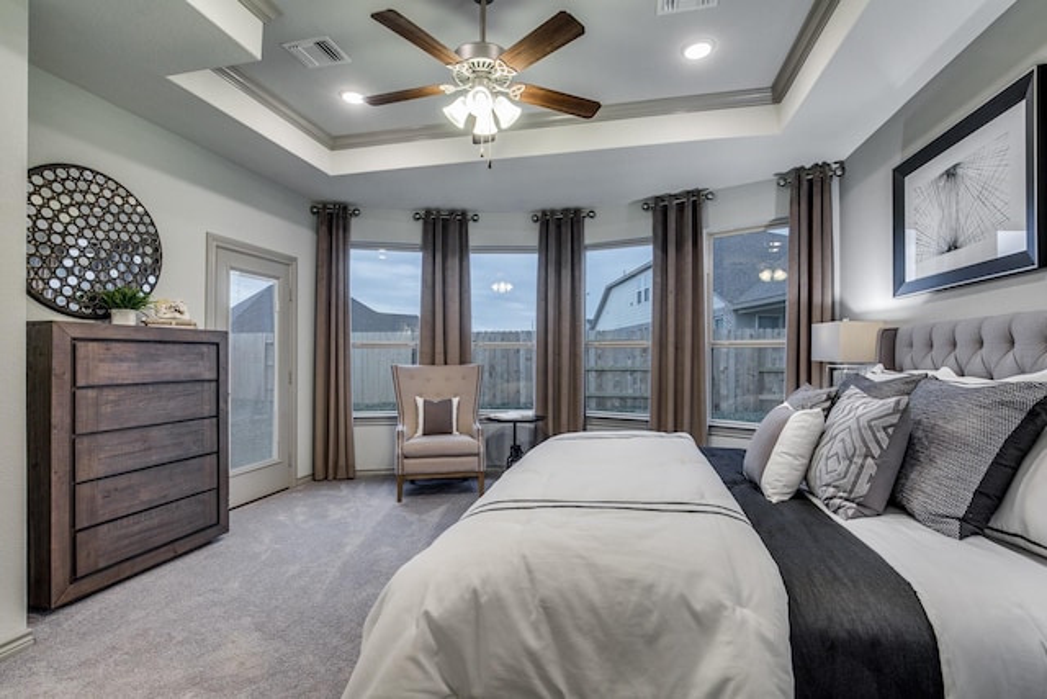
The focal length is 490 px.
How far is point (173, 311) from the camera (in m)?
2.934
